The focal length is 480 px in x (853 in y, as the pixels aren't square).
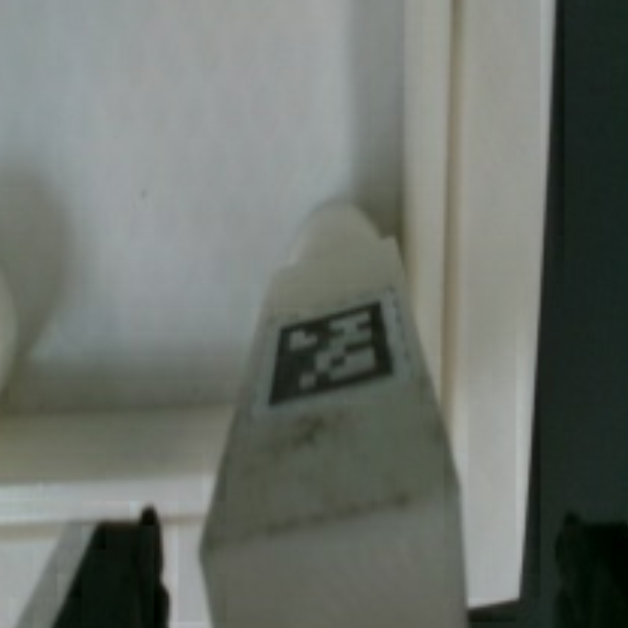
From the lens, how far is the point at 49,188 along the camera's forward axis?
0.136 meters

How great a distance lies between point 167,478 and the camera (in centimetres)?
13.0

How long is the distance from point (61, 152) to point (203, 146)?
0.039 m

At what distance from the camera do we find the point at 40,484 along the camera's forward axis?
0.131 meters

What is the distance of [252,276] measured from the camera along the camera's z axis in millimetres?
140

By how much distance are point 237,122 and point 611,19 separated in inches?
4.09

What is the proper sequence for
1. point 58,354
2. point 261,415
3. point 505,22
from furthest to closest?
point 58,354, point 505,22, point 261,415

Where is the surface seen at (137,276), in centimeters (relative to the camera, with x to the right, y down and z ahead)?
(-5.1, -0.6, 14.1)

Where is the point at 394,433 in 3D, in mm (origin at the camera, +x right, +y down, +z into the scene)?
(11, 9, 64)

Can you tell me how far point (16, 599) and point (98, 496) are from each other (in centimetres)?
2.9

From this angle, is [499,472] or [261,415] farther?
[499,472]

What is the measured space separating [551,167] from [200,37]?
10.0 cm

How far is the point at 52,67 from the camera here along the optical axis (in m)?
0.130

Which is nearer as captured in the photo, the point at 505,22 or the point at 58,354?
the point at 505,22

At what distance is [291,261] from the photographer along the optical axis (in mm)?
138

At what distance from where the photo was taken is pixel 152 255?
5.49 inches

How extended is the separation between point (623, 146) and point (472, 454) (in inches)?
2.68

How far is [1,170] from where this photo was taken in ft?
0.445

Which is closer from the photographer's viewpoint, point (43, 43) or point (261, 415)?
point (261, 415)

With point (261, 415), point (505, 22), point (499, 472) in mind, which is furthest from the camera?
point (499, 472)

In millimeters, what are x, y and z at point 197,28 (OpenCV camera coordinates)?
(-31, -43, 128)

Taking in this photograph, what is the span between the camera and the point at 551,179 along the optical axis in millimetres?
136
